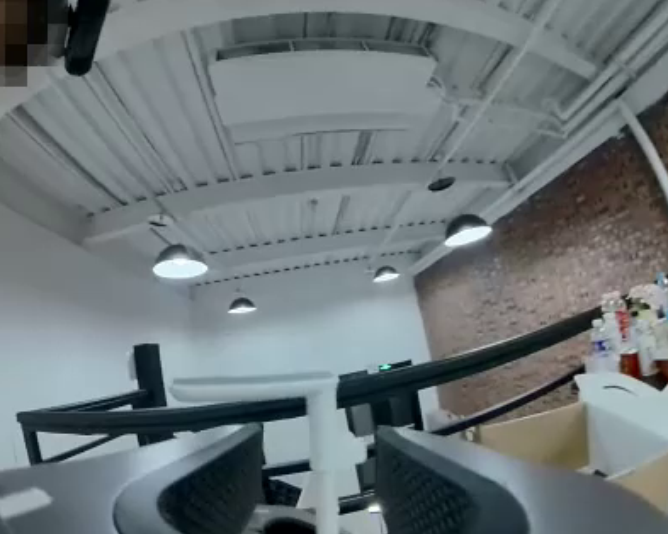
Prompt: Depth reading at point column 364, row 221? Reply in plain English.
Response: About 4.49 metres.

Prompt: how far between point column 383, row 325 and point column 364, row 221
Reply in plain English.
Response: 2.78 metres

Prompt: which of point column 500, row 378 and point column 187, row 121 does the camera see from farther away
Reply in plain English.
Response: Point column 500, row 378 is further away.

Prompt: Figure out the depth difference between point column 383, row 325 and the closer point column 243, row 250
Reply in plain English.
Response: 1.51 metres more distance.

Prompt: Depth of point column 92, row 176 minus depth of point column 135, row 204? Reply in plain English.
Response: That's about -0.59 metres.

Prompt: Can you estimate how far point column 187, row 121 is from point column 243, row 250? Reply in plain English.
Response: Looks like 2.89 metres.

